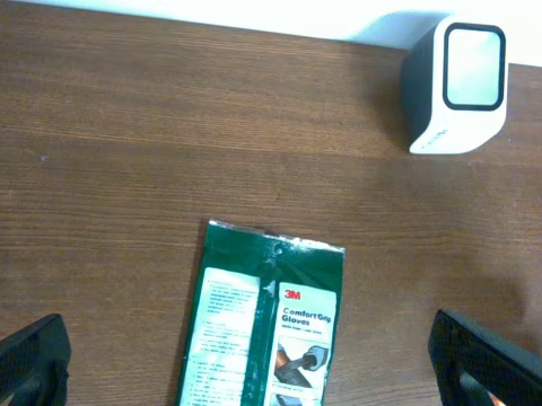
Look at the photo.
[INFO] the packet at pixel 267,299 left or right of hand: Right.
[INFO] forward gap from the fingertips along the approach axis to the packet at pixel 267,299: 20 centimeters.
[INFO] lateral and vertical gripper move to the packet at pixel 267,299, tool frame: Right: 1 centimeter; down: 16 centimeters.
